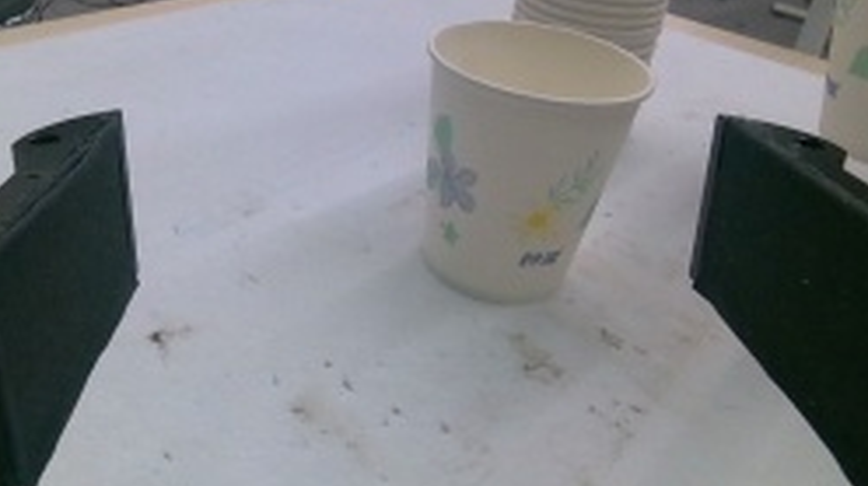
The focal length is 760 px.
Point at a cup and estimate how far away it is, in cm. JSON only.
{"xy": [561, 71], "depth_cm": 27.8}
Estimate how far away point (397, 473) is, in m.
0.20
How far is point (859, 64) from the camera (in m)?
0.25
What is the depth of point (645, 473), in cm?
20.4
